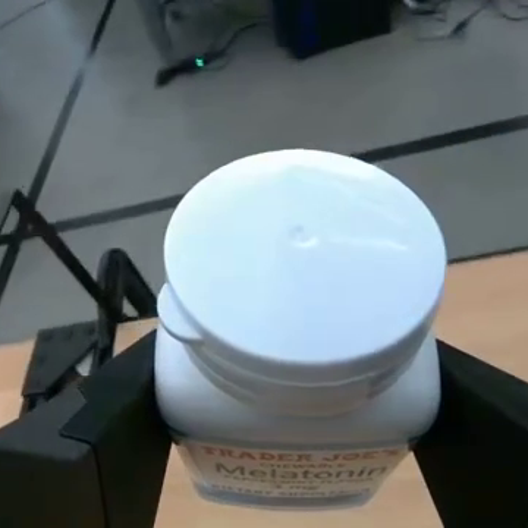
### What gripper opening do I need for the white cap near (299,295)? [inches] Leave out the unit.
1.5

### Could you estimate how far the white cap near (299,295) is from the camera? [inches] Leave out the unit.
2.5

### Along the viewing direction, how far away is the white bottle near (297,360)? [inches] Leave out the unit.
2.3

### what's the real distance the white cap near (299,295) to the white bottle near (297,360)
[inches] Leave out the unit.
0.3

